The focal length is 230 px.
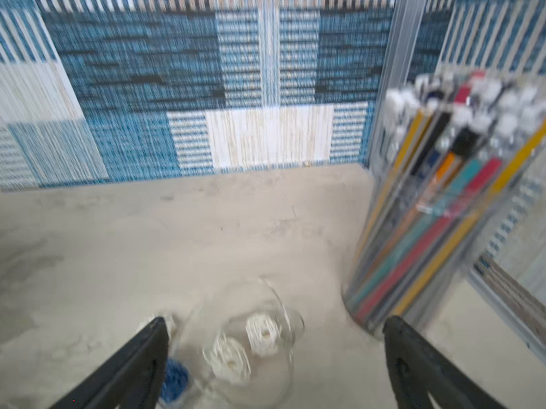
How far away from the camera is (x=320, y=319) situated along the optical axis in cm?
22.7

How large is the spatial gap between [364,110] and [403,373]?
0.496 metres

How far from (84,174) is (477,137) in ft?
1.987

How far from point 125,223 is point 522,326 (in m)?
0.516

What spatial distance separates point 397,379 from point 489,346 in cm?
19.7

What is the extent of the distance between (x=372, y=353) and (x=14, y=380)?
0.981ft

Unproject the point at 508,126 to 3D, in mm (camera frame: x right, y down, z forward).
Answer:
(107, -33, 102)

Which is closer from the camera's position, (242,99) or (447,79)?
(447,79)

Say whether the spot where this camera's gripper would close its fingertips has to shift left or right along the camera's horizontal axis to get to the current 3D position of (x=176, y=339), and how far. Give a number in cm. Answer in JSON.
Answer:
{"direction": "left", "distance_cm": 9.2}

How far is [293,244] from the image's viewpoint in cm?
30.9

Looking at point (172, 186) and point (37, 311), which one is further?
point (172, 186)

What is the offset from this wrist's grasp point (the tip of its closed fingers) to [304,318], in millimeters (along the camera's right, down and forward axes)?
(29, 55, 133)

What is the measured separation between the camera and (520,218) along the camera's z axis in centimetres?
25.7

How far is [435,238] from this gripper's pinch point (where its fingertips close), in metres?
0.117

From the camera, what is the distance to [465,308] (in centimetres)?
23.1

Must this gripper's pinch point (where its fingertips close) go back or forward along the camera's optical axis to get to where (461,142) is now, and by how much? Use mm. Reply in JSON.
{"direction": "forward", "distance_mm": 17}

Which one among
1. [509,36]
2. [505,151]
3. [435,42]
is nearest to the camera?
[505,151]

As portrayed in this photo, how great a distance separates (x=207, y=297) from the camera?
0.817 feet

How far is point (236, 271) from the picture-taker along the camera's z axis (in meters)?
0.276

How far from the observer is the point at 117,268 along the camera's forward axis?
0.928 feet

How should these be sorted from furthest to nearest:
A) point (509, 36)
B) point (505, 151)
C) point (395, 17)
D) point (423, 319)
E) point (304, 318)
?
1. point (395, 17)
2. point (509, 36)
3. point (304, 318)
4. point (423, 319)
5. point (505, 151)

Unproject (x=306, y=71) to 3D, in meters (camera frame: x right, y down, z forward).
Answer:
(0.065, -0.237, 0.437)

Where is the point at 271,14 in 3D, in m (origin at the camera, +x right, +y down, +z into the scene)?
(-0.003, -0.298, 0.384)

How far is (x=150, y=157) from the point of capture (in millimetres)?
475

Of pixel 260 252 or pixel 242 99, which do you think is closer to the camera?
pixel 260 252

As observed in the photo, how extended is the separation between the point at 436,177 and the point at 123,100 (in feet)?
1.618

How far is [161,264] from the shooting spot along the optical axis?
285mm
